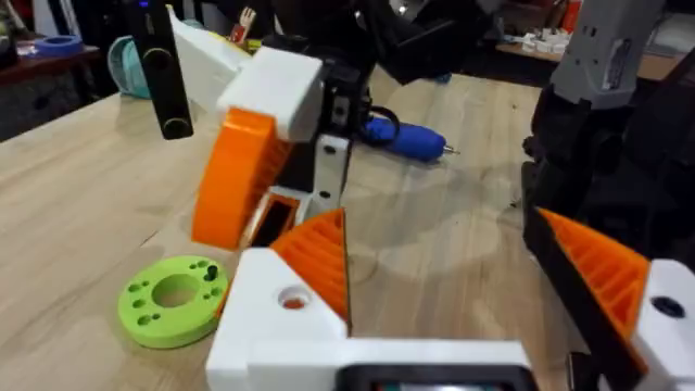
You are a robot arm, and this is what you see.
Is the gap between the camera and the white holder near x=285, y=315 smaller than 40mm? Return a boolean.
Answer:
false
Under 920mm from the camera, the point at x=115, y=109? Return a boolean.
Answer:
true
What depth would a depth sensor at the camera report for the point at x=371, y=254?
Answer:
~418mm
How far into the scene is the point at x=213, y=39, counting from the camera?
Answer:
~271mm
farther from camera: the point at x=48, y=115 or the point at x=68, y=45?
Answer:
the point at x=48, y=115
I'd like to know the distance between the point at x=205, y=80 and the white holder near x=285, y=315.
Answer:
~228mm
